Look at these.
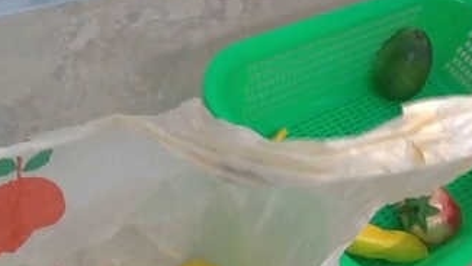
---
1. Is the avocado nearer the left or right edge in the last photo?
Right
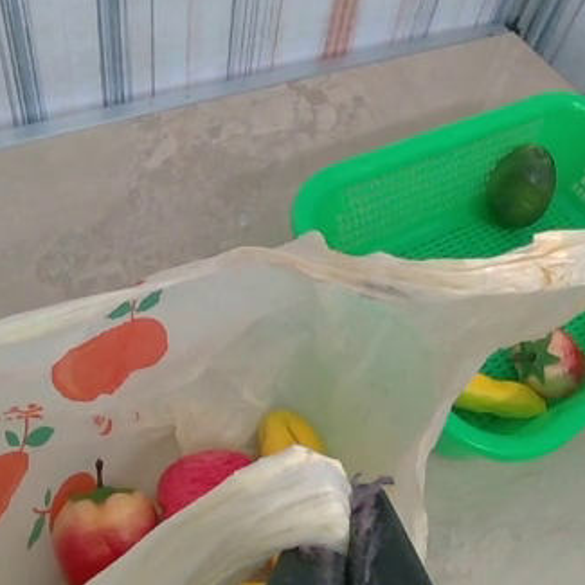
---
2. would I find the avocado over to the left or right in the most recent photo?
Right
